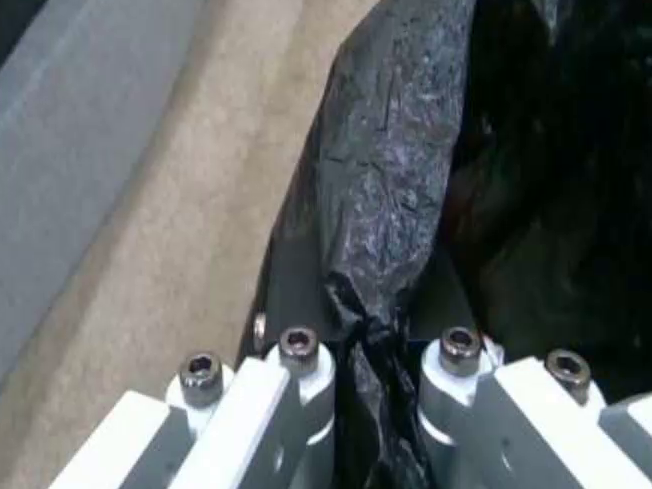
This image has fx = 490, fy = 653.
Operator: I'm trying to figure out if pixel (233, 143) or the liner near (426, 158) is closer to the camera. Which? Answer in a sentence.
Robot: Pretty sure it's the liner near (426, 158).
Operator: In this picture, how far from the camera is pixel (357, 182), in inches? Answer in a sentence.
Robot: It's 4.2 inches away.
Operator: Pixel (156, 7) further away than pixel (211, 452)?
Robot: yes
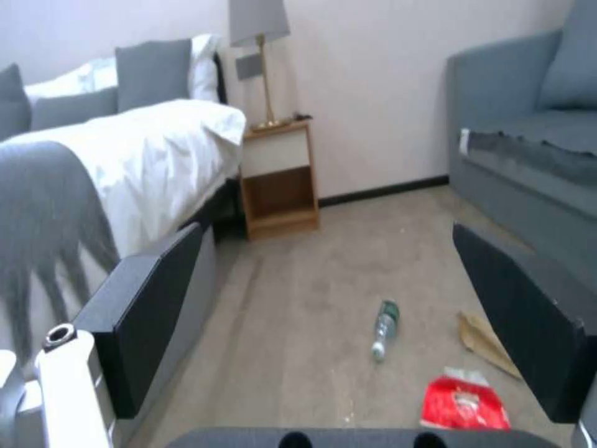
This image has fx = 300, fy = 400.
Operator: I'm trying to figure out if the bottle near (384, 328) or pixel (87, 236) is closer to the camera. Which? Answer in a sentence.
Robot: Pretty sure it's pixel (87, 236).
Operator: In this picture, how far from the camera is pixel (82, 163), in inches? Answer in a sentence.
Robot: It's 23.4 inches away.
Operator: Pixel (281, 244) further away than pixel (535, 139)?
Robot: yes
